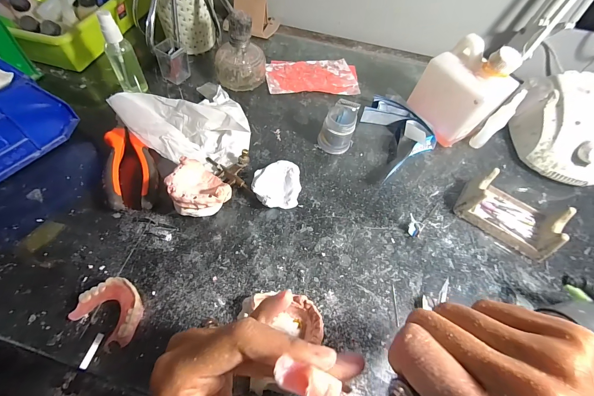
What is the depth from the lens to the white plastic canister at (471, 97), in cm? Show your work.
Edges: (427, 124), (512, 47)
True size parallel to the image plane ≈ 15.3 cm
Apparent size = √((512 - 427)² + (124 - 47)²) = 115 px
Focal length ≈ 280 px
Distance from the camera = focal length · true size / apparent size = 280 · 15.3 / 115 = 37.3 cm
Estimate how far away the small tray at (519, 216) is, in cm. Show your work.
Edges: (463, 187), (568, 241)
True size parallel to the image plane ≈ 13.8 cm
Apparent size = √((568 - 463)² + (241 - 187)²) = 118 px
Distance from the camera = focal length · true size / apparent size = 280 · 13.8 / 118 = 32.7 cm
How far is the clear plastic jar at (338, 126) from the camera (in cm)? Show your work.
Edges: (347, 100), (329, 154)
True size parallel to the image plane ≈ 7.4 cm
Apparent size = √((347 - 329)² + (154 - 100)²) = 57 px
Distance from the camera = focal length · true size / apparent size = 280 · 7.4 / 57 = 36.4 cm
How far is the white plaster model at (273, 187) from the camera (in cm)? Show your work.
Edges: (251, 185), (301, 185)
True size parallel to the image plane ≈ 6.0 cm
Apparent size = 301 - 251 = 50 px
Distance from the camera = focal length · true size / apparent size = 280 · 6.0 / 50 = 33.6 cm
